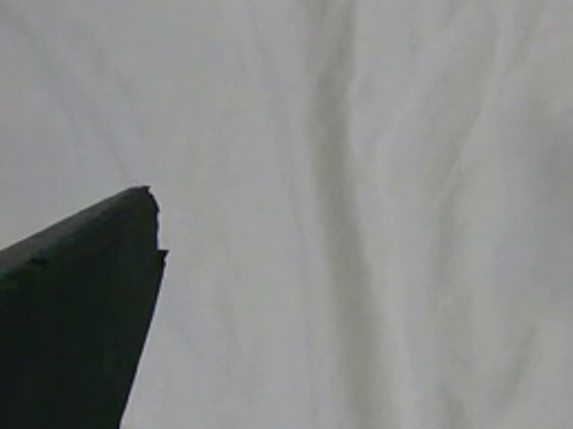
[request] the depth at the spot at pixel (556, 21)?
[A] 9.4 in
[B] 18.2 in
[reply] A
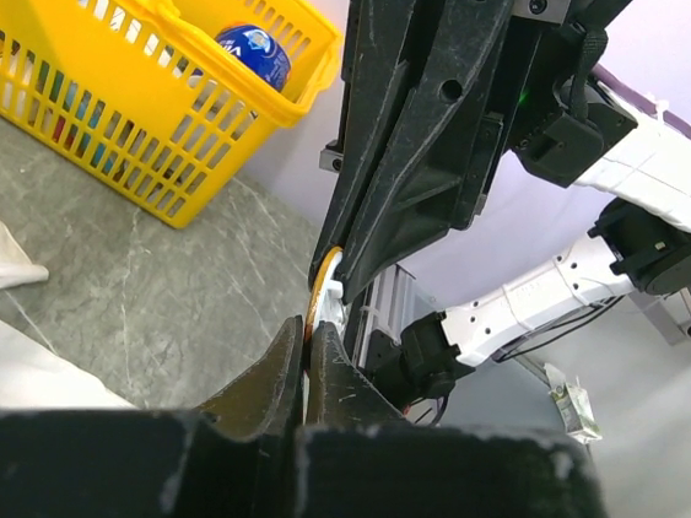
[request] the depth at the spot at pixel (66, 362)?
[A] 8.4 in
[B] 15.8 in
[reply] B
